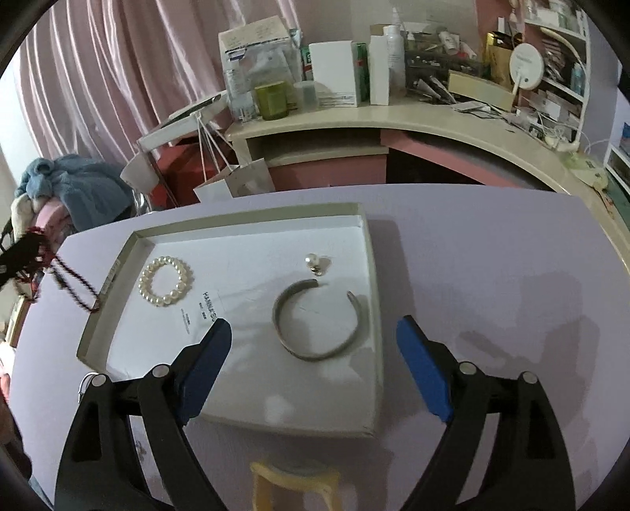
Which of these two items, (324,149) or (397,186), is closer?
(397,186)

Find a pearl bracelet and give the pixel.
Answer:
(147, 289)

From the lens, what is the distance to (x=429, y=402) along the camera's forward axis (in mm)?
69

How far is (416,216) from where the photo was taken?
236mm

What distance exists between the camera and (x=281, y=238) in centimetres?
24.0

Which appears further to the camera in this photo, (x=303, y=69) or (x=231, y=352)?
(x=303, y=69)

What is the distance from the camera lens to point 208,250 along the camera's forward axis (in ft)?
0.81

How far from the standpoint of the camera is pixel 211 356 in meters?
0.09

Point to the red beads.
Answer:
[75, 291]

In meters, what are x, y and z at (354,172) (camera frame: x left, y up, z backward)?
(-0.107, 0.223, -0.618)

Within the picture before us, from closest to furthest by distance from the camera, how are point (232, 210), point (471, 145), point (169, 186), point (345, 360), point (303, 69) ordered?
1. point (345, 360)
2. point (232, 210)
3. point (471, 145)
4. point (303, 69)
5. point (169, 186)

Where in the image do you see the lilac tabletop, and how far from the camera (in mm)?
(492, 256), 189 mm

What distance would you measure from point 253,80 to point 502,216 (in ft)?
1.99

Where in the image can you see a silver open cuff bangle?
(276, 317)

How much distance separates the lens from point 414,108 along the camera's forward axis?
1.674ft

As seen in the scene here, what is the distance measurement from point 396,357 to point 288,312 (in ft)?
0.29

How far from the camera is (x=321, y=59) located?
1.492 ft

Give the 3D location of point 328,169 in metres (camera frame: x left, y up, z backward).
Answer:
(-0.037, 0.228, -0.610)

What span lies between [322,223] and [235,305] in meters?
0.11

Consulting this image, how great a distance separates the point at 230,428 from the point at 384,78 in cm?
71.0

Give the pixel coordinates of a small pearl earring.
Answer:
(312, 260)

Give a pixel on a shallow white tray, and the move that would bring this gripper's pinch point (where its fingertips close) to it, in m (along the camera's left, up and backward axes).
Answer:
[244, 220], offset (0.074, 0.074, -0.118)

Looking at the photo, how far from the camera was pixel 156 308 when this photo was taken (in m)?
0.21
